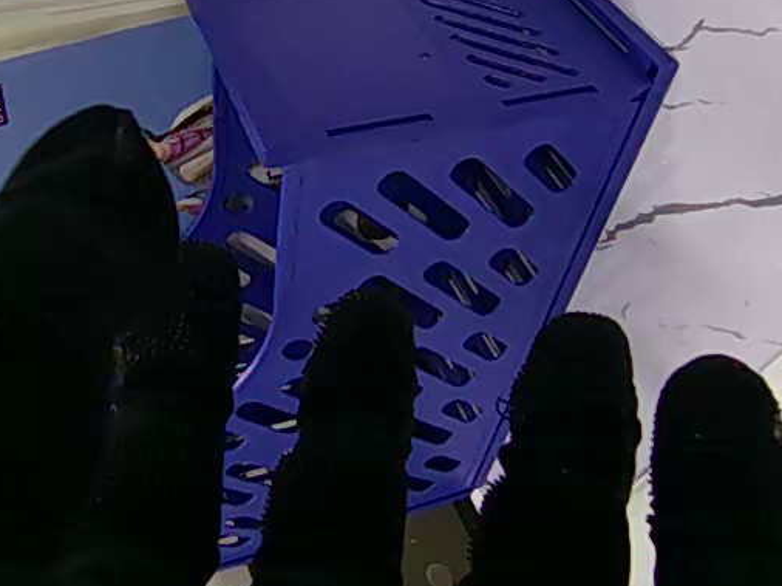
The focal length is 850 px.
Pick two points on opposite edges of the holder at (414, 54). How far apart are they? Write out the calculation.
Physical span ≈ 16.4 cm
Opposite edges: (210, 221), (632, 169)
Apparent span = √((632 − 210)² + (221 − 169)²) = 425 px
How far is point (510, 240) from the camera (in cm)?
28.8
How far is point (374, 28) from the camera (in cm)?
26.5
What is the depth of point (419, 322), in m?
0.310
